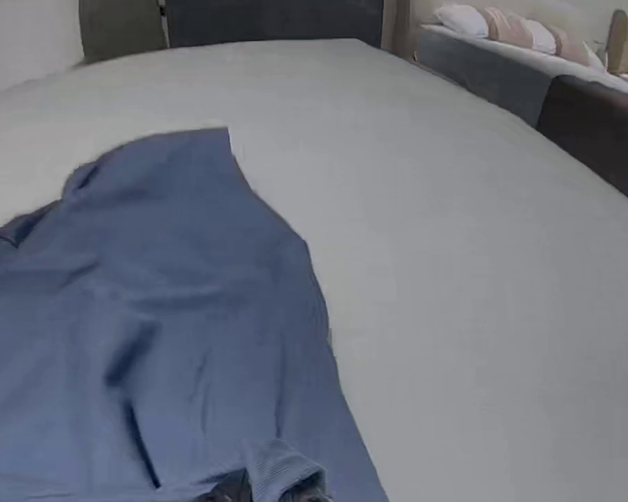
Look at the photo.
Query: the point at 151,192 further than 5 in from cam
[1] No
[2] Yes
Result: 2
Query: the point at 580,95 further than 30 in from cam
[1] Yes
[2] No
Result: 1
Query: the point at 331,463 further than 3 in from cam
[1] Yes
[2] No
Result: 1
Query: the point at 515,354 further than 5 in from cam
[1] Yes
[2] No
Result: 1
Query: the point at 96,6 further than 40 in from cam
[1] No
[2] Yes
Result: 2
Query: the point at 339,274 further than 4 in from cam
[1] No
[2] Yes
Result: 2
